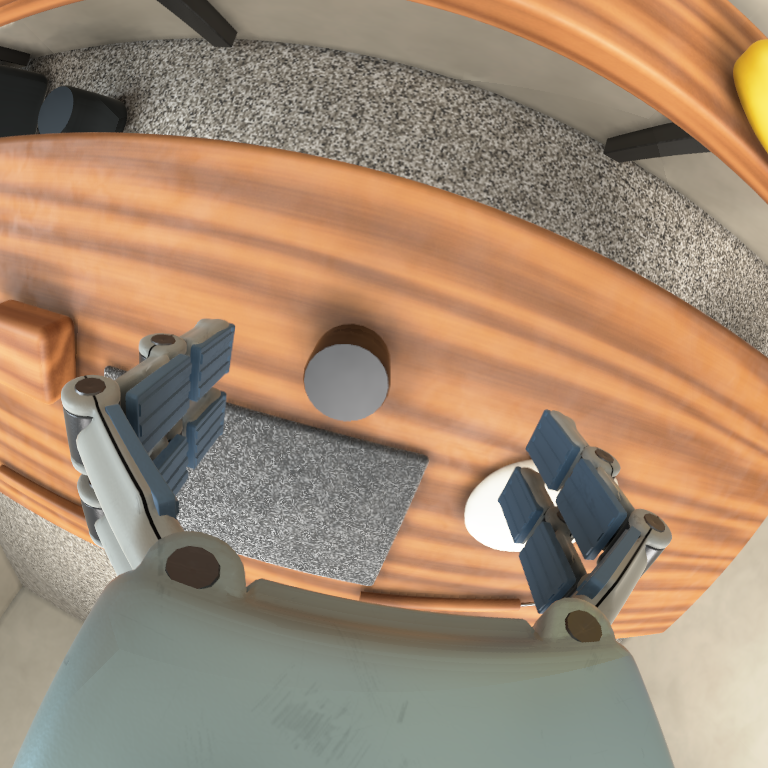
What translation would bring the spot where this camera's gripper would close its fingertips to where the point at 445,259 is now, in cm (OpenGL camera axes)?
(5.3, 11.8, -16.3)

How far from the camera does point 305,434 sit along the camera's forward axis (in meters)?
0.368

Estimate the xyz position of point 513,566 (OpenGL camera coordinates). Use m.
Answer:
(0.173, -0.243, -0.465)

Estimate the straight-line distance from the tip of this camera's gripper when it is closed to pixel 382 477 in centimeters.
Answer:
25.2

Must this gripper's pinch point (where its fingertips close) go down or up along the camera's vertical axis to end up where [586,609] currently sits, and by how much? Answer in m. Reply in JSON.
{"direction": "down", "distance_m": 0.025}

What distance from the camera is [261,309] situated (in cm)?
33.0

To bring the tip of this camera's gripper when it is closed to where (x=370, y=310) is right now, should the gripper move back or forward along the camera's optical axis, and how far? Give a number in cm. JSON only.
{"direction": "forward", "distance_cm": 18.2}

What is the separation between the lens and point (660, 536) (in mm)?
81

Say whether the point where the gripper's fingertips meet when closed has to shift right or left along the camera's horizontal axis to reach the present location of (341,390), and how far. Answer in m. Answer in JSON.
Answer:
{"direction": "left", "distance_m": 0.032}

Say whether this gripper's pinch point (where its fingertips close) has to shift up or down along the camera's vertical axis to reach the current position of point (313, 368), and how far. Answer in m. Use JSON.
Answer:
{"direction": "up", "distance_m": 0.027}

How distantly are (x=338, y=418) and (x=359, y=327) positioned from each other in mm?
78

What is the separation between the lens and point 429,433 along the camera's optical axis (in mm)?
379

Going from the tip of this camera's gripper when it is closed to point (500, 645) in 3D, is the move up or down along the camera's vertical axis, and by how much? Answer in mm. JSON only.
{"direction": "down", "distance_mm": 23}

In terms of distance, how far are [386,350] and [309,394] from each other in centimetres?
7.5

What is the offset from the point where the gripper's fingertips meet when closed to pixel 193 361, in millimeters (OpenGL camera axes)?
(-56, 21, 39)

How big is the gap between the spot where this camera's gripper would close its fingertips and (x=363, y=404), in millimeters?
163

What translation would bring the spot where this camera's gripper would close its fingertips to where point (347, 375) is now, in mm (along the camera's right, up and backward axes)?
(-27, 21, -153)

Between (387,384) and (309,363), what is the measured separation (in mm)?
62

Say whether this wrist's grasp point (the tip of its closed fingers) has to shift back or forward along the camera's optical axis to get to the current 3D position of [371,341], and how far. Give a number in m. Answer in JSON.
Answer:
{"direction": "forward", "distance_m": 0.160}

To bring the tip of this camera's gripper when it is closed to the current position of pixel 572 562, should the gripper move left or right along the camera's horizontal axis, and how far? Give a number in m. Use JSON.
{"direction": "right", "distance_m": 0.063}
